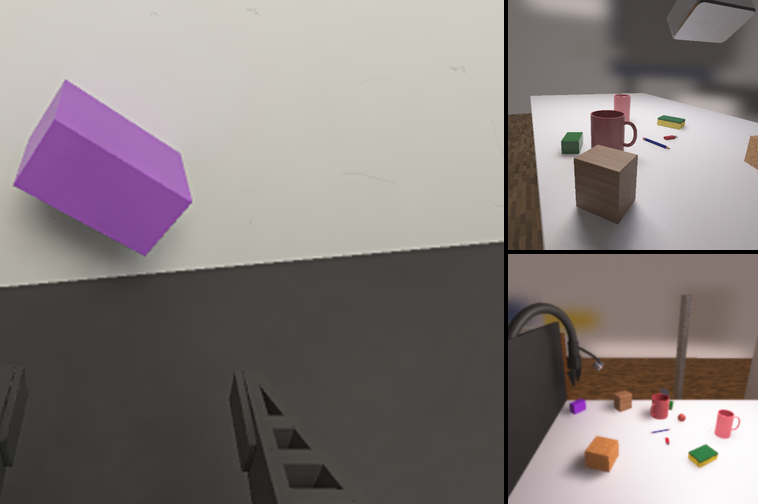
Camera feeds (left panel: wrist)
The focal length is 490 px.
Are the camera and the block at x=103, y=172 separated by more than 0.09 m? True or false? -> True
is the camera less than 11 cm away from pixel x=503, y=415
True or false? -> False
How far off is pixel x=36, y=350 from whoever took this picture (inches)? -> Maybe 11 in.
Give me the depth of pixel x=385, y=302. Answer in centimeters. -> Depth: 33 cm.
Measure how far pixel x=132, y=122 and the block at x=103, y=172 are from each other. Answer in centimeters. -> My estimate is 6 cm.
